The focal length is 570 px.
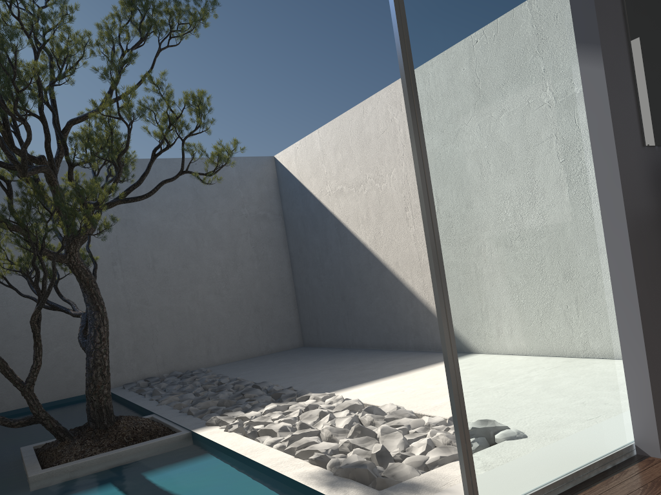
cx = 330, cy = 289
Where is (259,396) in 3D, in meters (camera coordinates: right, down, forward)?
(-0.60, 0.90, 4.79)

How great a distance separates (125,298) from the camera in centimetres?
696

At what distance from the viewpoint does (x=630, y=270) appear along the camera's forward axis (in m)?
2.20

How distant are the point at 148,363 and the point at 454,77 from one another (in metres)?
6.01

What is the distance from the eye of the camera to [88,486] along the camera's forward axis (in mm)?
3161

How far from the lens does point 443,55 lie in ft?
6.25

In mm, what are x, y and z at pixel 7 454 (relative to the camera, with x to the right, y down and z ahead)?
(-2432, 1250, 4298)

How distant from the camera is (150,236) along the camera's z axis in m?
7.17

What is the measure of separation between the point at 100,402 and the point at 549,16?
3508mm

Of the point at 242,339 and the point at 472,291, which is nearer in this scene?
the point at 472,291

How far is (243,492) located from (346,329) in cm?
450

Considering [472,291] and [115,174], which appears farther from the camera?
[115,174]

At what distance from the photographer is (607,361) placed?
88.6 inches

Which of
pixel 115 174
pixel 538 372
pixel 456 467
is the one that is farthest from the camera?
pixel 115 174

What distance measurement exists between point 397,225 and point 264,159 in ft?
9.41

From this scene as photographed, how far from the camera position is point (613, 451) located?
7.32 ft

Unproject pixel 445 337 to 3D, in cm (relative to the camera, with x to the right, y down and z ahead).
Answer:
(37, 15, 181)

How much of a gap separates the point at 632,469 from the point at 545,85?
1.48m

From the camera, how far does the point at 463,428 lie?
1.83 m

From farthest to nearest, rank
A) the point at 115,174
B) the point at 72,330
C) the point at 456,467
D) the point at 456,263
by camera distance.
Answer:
the point at 72,330 → the point at 115,174 → the point at 456,467 → the point at 456,263

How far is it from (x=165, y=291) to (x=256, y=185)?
1.97 metres

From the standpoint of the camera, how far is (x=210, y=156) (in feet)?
11.3
